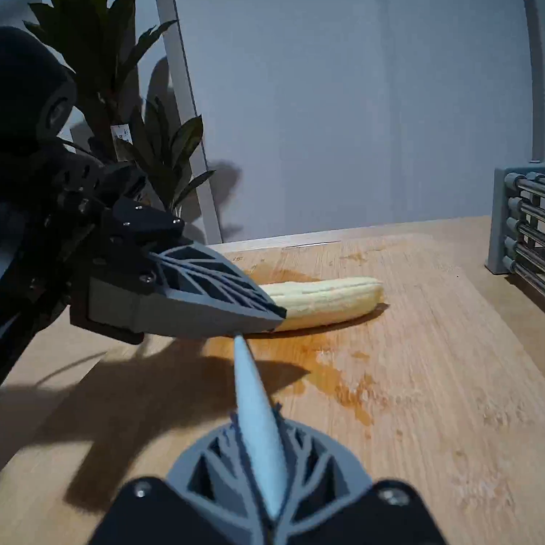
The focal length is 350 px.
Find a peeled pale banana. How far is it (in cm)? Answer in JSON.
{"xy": [331, 296], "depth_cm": 21.0}
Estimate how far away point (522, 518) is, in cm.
9.9
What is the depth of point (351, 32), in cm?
121.7
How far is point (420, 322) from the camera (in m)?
0.213
